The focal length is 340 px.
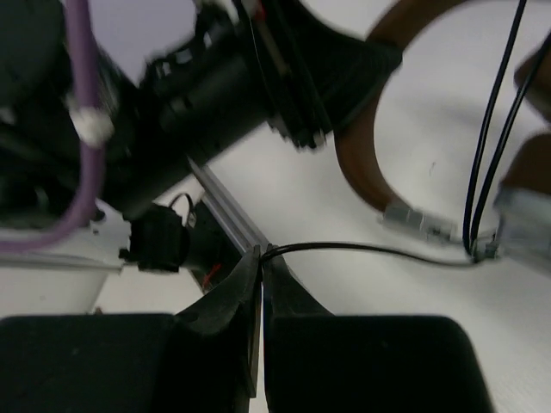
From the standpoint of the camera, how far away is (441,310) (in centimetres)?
28.6

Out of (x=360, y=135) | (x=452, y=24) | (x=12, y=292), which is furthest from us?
(x=12, y=292)

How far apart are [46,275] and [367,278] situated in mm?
711

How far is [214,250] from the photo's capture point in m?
0.504

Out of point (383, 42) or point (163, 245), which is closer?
point (383, 42)

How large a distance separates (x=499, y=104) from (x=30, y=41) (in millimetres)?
322

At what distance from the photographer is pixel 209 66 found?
0.169 m

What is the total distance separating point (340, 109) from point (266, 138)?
0.975 ft

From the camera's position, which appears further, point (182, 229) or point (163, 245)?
point (182, 229)

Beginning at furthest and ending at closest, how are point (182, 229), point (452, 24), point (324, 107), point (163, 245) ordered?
point (182, 229), point (163, 245), point (452, 24), point (324, 107)

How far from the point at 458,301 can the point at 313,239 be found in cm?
16.7

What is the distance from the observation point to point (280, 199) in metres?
0.453

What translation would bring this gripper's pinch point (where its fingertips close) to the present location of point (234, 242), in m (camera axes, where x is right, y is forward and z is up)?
(-0.057, 0.348, -0.029)

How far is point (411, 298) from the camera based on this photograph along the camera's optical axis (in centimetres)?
30.6

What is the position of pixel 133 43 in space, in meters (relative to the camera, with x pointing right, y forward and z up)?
(-0.249, 0.586, 0.288)

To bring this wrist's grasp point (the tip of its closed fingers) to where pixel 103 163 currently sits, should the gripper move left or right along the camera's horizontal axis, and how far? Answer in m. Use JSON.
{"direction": "left", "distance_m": 0.071}

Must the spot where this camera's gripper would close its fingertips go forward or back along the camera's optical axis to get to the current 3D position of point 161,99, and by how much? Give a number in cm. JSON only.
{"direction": "forward", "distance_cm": 2.0}

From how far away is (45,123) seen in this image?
12.8 cm

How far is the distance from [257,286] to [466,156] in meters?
0.270

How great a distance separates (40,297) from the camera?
749 millimetres

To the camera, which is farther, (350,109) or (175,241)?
(175,241)

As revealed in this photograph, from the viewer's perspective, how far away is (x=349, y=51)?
19.9 centimetres

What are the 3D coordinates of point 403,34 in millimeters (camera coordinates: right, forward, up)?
(79, 210, 109)

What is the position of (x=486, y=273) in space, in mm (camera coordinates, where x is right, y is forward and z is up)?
(167, 268, -51)

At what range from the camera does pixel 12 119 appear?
12.1cm

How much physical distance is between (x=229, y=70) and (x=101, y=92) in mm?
66

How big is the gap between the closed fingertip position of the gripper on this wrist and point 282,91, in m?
0.085
